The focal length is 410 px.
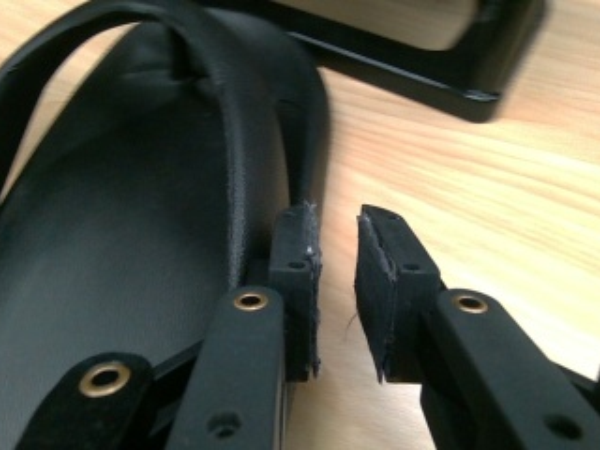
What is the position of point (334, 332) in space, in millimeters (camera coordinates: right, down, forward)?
(11, 36, 135)

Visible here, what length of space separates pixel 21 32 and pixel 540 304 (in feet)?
1.013

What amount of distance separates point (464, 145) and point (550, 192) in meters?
0.042

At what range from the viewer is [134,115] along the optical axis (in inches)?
7.01

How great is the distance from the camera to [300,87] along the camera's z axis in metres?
0.182

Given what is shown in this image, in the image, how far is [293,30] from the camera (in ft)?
0.755

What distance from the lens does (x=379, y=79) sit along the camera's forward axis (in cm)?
21.5

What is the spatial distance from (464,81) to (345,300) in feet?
0.429

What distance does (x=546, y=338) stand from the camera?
0.135m

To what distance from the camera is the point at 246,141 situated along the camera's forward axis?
0.336 feet

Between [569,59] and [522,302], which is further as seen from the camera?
[569,59]

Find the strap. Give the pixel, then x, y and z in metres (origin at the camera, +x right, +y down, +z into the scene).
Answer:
(254, 122), at (-0.012, -0.027, 0.108)

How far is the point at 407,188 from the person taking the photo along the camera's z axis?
0.175 meters

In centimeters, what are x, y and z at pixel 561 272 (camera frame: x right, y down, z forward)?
(9.8, 1.8, 15.1)

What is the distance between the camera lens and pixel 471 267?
0.152 metres

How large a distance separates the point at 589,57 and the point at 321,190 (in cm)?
20.3

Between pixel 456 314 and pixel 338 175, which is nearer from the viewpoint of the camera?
pixel 456 314

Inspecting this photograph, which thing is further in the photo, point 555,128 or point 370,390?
point 555,128
